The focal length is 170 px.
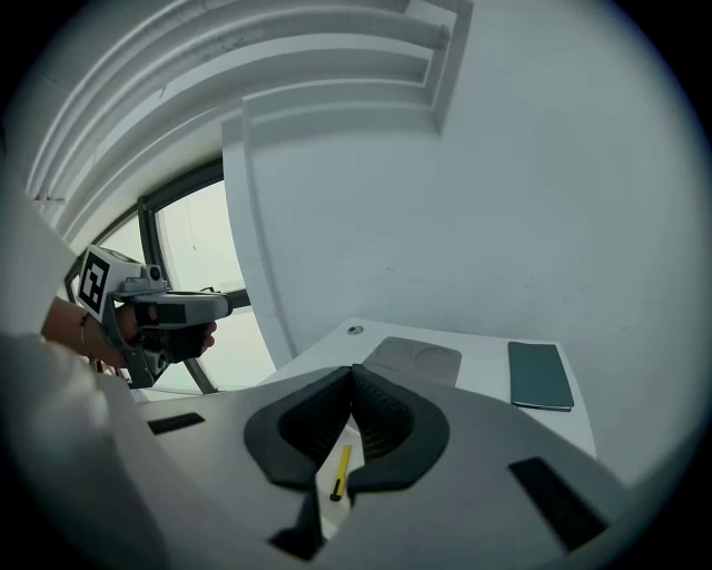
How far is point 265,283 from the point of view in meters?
0.662

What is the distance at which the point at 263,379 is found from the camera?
3.808 ft

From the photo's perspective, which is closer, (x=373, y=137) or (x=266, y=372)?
(x=373, y=137)

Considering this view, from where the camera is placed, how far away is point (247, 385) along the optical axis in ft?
3.791

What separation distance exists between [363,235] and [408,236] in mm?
212

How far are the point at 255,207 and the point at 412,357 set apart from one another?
76.8 centimetres

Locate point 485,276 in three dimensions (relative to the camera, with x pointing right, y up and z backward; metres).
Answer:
(0.562, 0.030, -0.620)

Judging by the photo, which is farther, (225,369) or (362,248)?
(225,369)

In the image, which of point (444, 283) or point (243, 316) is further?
point (243, 316)

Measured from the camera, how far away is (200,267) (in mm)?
882

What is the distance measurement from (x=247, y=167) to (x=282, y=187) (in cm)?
17.8

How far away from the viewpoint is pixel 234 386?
1139 mm

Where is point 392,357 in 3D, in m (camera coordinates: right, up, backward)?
(0.083, -0.168, -0.357)

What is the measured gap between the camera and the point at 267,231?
64.7cm

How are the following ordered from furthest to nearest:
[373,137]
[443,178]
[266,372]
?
[266,372], [443,178], [373,137]

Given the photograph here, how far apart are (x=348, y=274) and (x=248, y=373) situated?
1.187 metres

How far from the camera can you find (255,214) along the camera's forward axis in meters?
0.606

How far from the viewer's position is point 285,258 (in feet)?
2.253

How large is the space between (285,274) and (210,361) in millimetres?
1147

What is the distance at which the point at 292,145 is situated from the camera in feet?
1.882

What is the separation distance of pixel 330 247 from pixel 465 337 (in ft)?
2.008

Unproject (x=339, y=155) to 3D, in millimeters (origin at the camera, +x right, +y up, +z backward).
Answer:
(-65, 549, -617)

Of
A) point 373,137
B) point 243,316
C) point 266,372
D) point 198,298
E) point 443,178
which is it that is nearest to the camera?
point 198,298
